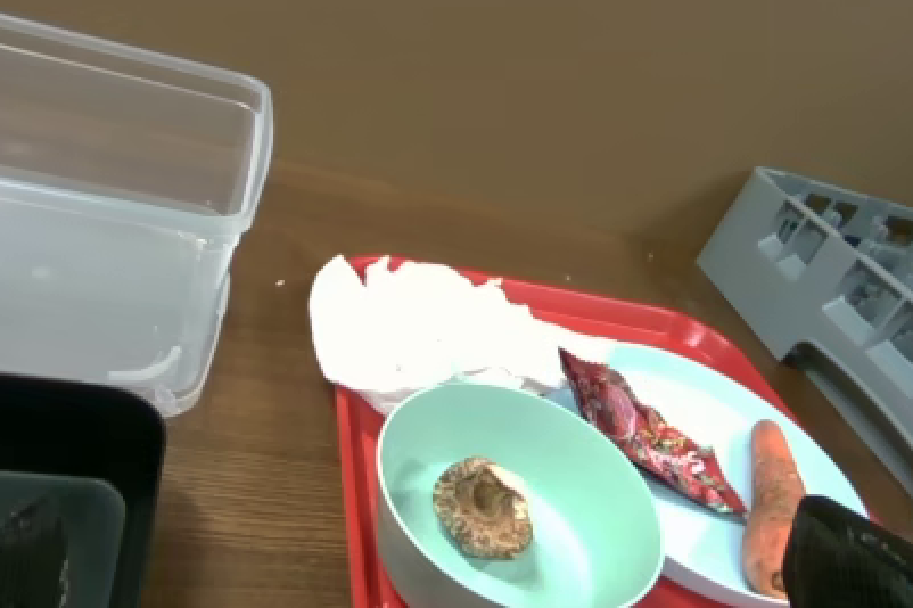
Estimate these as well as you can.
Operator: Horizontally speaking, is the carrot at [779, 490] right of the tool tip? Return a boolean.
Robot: True
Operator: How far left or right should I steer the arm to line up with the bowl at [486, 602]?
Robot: 1.8 cm right
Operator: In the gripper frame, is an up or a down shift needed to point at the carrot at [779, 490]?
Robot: Down
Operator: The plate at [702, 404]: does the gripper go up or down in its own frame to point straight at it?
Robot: Down
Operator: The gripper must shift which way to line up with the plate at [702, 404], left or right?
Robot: Right
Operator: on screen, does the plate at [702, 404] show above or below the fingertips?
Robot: Above
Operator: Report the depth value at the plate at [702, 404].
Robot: Approximately 46.6 cm
